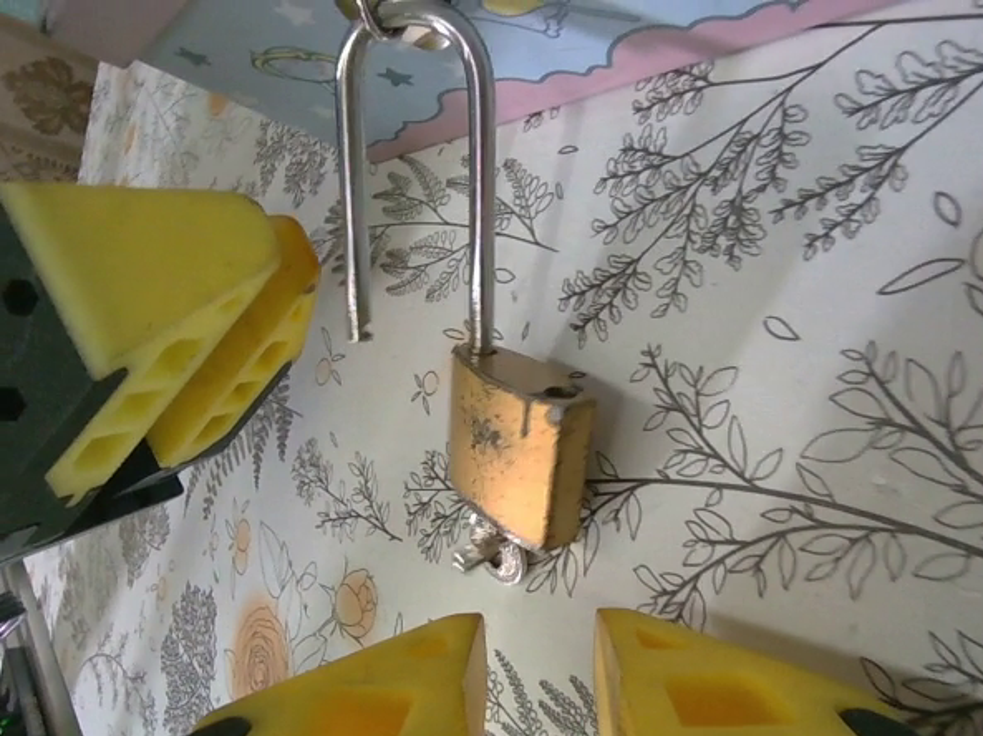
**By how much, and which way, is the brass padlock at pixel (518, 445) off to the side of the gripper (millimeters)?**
left 4

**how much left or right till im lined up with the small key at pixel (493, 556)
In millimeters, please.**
left 9

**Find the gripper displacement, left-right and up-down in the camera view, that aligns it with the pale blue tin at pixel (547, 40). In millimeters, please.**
right 1, up 80

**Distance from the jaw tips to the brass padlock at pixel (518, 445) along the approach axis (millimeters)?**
19

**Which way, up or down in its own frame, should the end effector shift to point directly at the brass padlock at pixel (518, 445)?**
up

